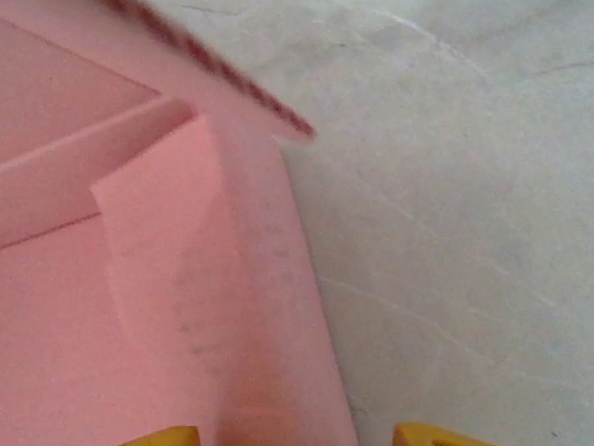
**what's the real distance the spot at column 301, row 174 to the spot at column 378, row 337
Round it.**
0.04 m.

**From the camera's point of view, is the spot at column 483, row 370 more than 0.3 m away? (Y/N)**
N.

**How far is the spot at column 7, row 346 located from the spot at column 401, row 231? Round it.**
0.12 m.

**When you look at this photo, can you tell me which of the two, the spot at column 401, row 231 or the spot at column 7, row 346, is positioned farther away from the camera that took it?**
The spot at column 7, row 346.

